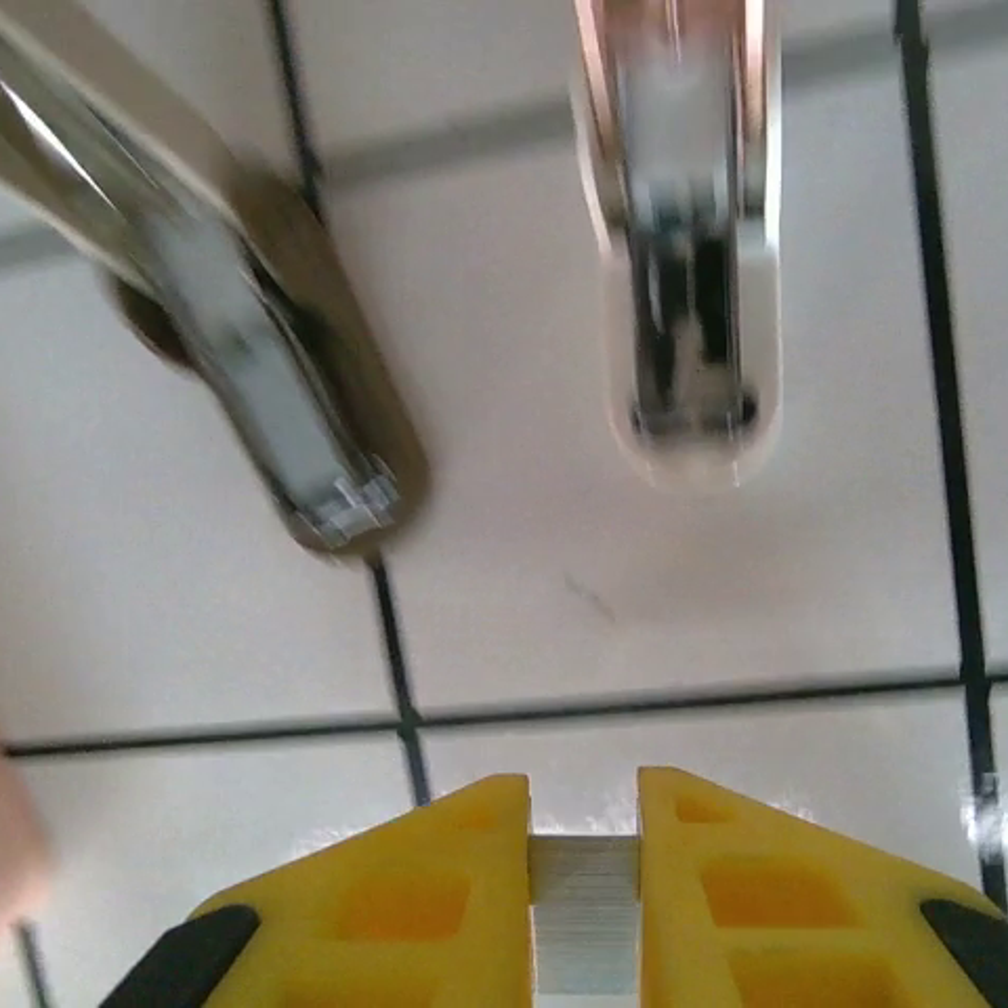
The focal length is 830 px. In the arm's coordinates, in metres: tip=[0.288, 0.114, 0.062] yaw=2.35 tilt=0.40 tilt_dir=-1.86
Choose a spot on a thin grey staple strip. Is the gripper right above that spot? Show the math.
Thin grey staple strip: pixel (586, 920)
Where the gripper would land: (582, 819)
Error right in the picture: about 0.001 m
Error up in the picture: about -0.008 m
Picture right, in the arm's axes = (cos(yaw), sin(yaw)) = (cos(2.35), sin(2.35)) = (-0.703, 0.711)
Picture up, in the arm's axes = (-sin(yaw), cos(yaw)) = (-0.711, -0.703)
Move = error right * picture right + error up * picture up = 0.001 * (-0.703, 0.711) + (-0.008) * (-0.711, -0.703) = (0.005, 0.006) m
Goal = tip + move = (0.288, 0.114) + (0.005, 0.006) = (0.293, 0.120) m
Length of the move = sqrt(0.005^2 + 0.006^2) = 0.008 m
Lined up (within 0.02 m)? 0.008 < 0.02, so yes
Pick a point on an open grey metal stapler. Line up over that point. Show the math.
Open grey metal stapler: pixel (282, 410)
Where the gripper would land: (582, 819)
Error right in the picture: about -0.055 m
Error up in the picture: about 0.047 m
Picture right, in the arm's axes = (cos(yaw), sin(yaw)) = (cos(2.35), sin(2.35)) = (-0.703, 0.711)
Picture up, in the arm's axes = (-sin(yaw), cos(yaw)) = (-0.711, -0.703)
Move = error right * picture right + error up * picture up = -0.055 * (-0.703, 0.711) + 0.047 * (-0.711, -0.703) = (0.005, -0.072) m
Goal = tip + move = (0.288, 0.114) + (0.005, -0.072) = (0.293, 0.042) m
Length of the move = sqrt(0.005^2 + (-0.072)^2) = 0.072 m
Lined up before moving (within 0.02 m)? 0.072 >= 0.02, so no
